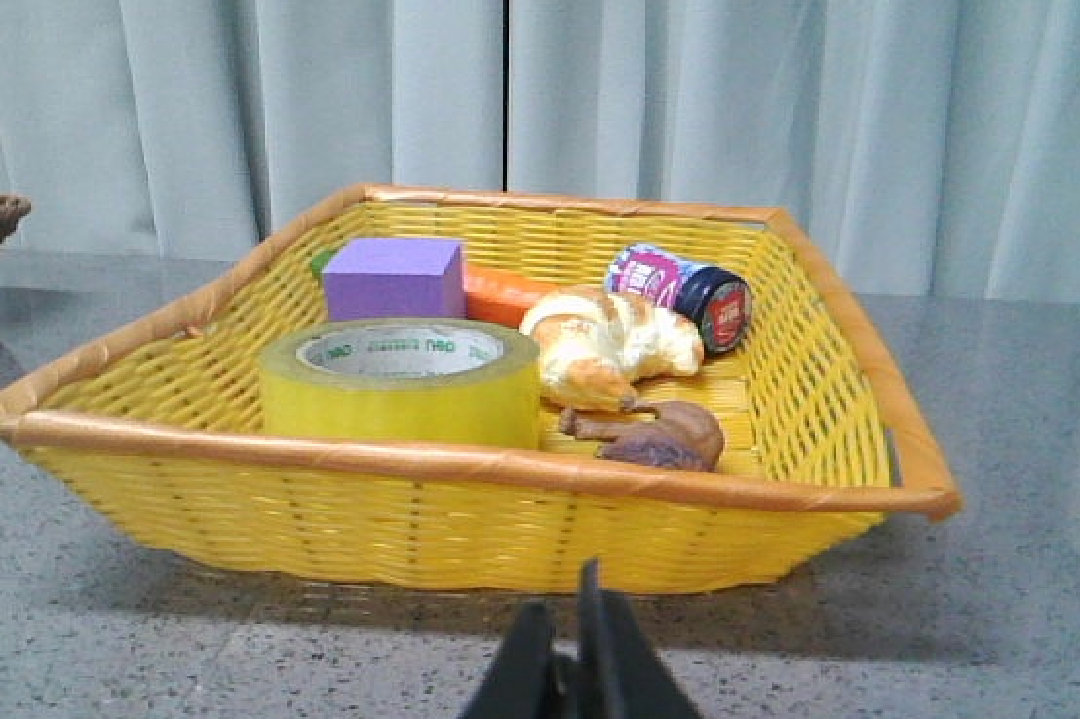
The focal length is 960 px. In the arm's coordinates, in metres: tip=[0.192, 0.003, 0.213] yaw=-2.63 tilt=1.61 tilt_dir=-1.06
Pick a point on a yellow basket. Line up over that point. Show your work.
Yellow basket: at (466, 517)
Going straight down, the gripper lands: below the picture
Error right in the picture ≈ -0.030 m
Error up in the picture ≈ 0.160 m
Picture right, in the arm's axes = (cos(yaw), sin(yaw)) = (cos(-2.63), sin(-2.63)) = (-0.872, -0.490)
Picture up, in the arm's axes = (-sin(yaw), cos(yaw)) = (0.490, -0.872)
Move = error right × picture right + error up × picture up = -0.030 × (-0.872, -0.490) + 0.160 × (0.490, -0.872) = (0.105, -0.125) m
Goal = tip + move = (0.192, 0.003) + (0.105, -0.125) = (0.297, -0.122) m
Length of the move = √(0.105² + (-0.125)²) = 0.163 m
Lined up before the move (within 0.02 m)? 0.163 ≥ 0.02, so no
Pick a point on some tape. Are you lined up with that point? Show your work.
Tape: at (400, 378)
Going straight down, the gripper lands: below the picture
Error right in the picture ≈ -0.061 m
Error up in the picture ≈ 0.229 m
Picture right, in the arm's axes = (cos(yaw), sin(yaw)) = (cos(-2.63), sin(-2.63)) = (-0.872, -0.490)
Picture up, in the arm's axes = (-sin(yaw), cos(yaw)) = (0.490, -0.872)
Move = error right × picture right + error up × picture up = -0.061 × (-0.872, -0.490) + 0.229 × (0.490, -0.872) = (0.165, -0.170) m
Goal = tip + move = (0.192, 0.003) + (0.165, -0.170) = (0.357, -0.167) m
Length of the move = √(0.165² + (-0.170)²) = 0.237 m
Lined up (within 0.02 m)? 0.237 ≥ 0.02, so no
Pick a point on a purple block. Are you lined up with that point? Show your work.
Purple block: at (390, 279)
Going straight down, the gripper lands: below the picture
Error right in the picture ≈ -0.086 m
Error up in the picture ≈ 0.361 m
Picture right, in the arm's axes = (cos(yaw), sin(yaw)) = (cos(-2.63), sin(-2.63)) = (-0.872, -0.490)
Picture up, in the arm's axes = (-sin(yaw), cos(yaw)) = (0.490, -0.872)
Move = error right × picture right + error up × picture up = -0.086 × (-0.872, -0.490) + 0.361 × (0.490, -0.872) = (0.252, -0.273) m
Goal = tip + move = (0.192, 0.003) + (0.252, -0.273) = (0.444, -0.270) m
Length of the move = √(0.252² + (-0.273)²) = 0.372 m
Lined up (within 0.02 m)? 0.372 ≥ 0.02, so no
